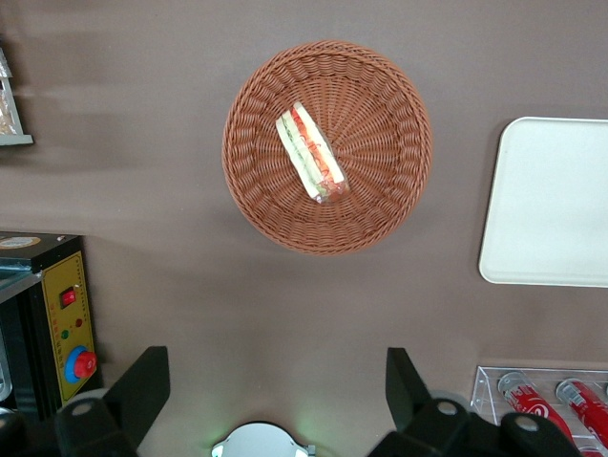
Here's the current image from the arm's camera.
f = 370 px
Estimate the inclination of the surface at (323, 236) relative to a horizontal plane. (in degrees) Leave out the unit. 53
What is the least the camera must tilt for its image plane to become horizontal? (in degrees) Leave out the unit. 15
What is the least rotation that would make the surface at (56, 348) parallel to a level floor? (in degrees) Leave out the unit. 89
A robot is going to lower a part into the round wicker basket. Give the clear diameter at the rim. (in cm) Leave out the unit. 27
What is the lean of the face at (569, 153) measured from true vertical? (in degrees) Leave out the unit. 89
